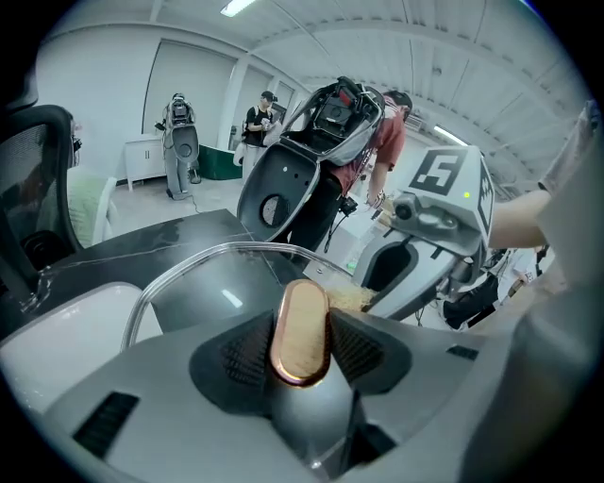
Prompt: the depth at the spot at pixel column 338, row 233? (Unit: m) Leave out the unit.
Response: 0.932

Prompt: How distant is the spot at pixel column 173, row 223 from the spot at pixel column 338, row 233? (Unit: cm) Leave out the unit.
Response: 87.4

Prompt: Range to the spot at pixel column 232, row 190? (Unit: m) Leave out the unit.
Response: 2.218

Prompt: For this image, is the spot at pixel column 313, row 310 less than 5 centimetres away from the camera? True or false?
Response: False

